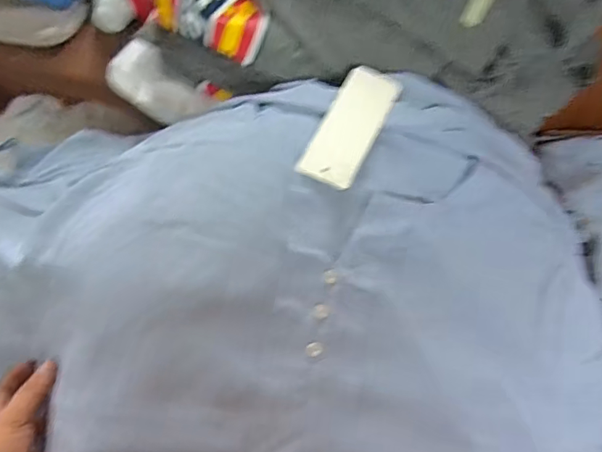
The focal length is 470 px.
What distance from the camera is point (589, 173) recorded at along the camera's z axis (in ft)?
2.083

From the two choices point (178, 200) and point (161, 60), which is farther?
point (161, 60)

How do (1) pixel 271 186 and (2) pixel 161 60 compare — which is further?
(2) pixel 161 60

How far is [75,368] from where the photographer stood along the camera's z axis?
1.107 ft

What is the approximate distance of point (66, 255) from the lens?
1.224 feet

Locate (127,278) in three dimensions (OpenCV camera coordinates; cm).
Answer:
(-12.4, 3.7, 34.5)

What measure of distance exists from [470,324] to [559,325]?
0.308 feet

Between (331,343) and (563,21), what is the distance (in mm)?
326

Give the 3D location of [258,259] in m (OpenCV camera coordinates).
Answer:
(-0.033, 0.025, 0.366)

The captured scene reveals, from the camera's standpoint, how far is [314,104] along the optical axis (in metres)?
0.425

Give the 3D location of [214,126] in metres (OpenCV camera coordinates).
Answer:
(-0.078, -0.090, 0.432)

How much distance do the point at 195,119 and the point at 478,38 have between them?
0.267 meters

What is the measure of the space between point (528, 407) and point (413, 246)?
0.560 feet

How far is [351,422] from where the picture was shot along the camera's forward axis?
0.359m

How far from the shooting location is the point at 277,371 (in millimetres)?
356

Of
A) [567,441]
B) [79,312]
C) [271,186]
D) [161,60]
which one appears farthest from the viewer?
[161,60]

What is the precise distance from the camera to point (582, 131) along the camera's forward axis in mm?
664

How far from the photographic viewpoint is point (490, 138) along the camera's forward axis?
0.436 meters

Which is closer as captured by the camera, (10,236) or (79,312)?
(79,312)

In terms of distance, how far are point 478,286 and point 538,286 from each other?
6.4 cm

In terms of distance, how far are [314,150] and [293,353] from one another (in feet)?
0.541

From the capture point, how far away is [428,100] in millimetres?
420

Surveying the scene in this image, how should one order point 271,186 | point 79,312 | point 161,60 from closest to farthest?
point 79,312, point 271,186, point 161,60
